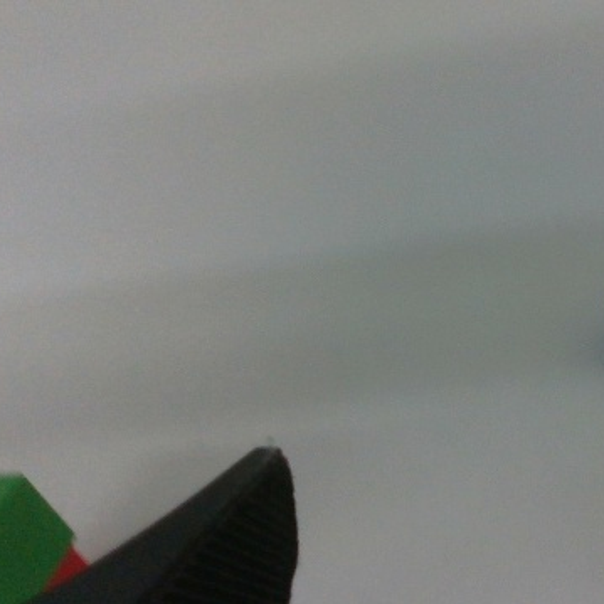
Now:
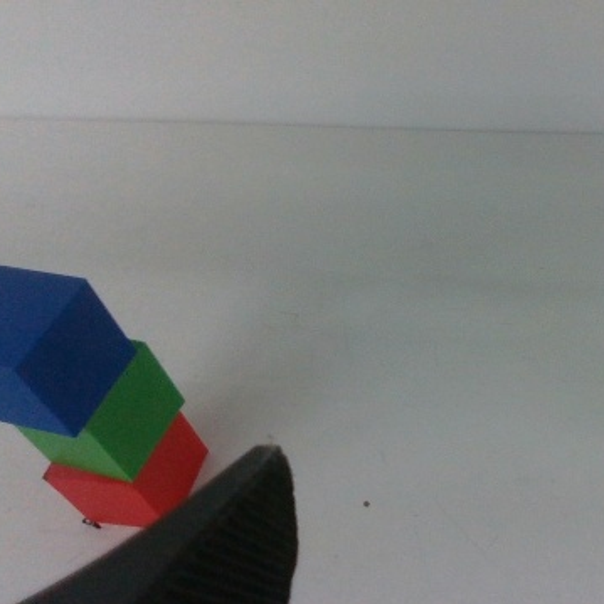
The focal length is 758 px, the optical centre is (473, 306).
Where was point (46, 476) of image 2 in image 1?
out of view
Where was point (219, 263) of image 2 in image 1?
[113, 406]
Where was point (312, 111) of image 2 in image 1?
[203, 249]
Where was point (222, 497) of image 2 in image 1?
on the gripper
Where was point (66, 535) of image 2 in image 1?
out of view
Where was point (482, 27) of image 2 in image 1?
[351, 140]
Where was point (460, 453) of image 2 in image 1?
[374, 543]
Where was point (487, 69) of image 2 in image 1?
[364, 179]
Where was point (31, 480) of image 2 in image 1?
out of view
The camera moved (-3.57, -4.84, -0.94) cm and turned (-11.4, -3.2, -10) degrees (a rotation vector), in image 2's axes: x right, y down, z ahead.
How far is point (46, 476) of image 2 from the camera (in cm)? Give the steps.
Same point in image 1: out of view, so can't triangulate
Depth by eye ≈ 37.8 cm
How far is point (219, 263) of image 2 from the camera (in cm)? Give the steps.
Same point in image 1: (113, 406)
Lens distortion: small
Without the rotation = (113, 406) rotated by (11.4, 3.2, 10) degrees = (164, 196)
Disparity in y = 196 − 263 = -67 px
Pixels from centre = 196 − 306 = -110 px
Depth = (focal length × move down − pixels from centre × move ahead) / disparity = (758 × (-4.84) − (-110) × (-0.94)) / (-67) = (-3668.72 − 103.4) / (-67) = -3772.12 / (-67) = 56.3 cm
